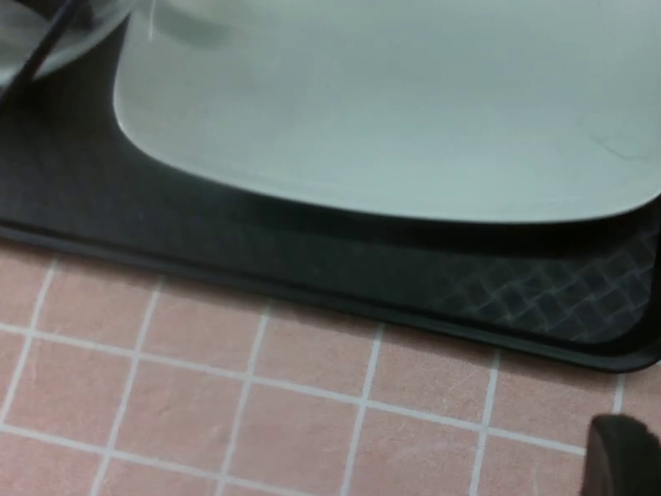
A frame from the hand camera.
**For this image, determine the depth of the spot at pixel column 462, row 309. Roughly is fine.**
313 millimetres

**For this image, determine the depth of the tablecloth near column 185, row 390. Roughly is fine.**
324 millimetres

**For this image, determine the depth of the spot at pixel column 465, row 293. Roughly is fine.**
314 millimetres

